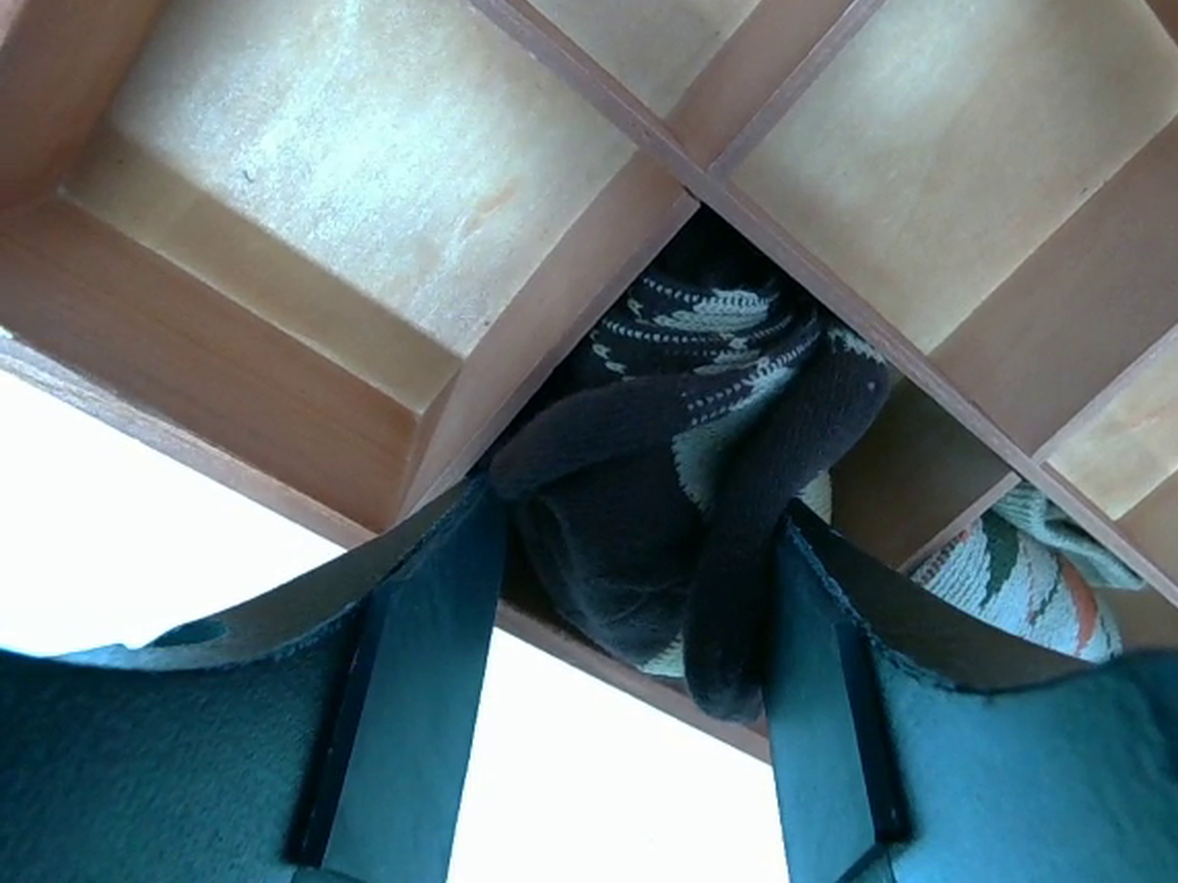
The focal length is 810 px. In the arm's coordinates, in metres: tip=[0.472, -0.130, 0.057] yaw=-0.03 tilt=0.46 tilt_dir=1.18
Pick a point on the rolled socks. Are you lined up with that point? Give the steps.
Rolled socks: at (644, 481)
Spot straight below the gripper: (625, 489)
Gap right in the image: about 0.002 m
Gap up in the image: about 0.011 m
Image right, in the arm's axes = (cos(yaw), sin(yaw)) = (cos(-0.03), sin(-0.03)) = (1.000, -0.030)
Image up, in the arm's axes = (-sin(yaw), cos(yaw)) = (0.030, 1.000)
Move = gap right * image right + gap up * image up = 0.002 * (1.000, -0.030) + 0.011 * (0.030, 1.000) = (0.002, 0.011) m
Goal = tip + move = (0.472, -0.130) + (0.002, 0.011) = (0.474, -0.119) m
Distance to move = sqrt(0.002^2 + 0.011^2) = 0.011 m
Lined up (within 0.02 m)? 0.011 < 0.02, so yes
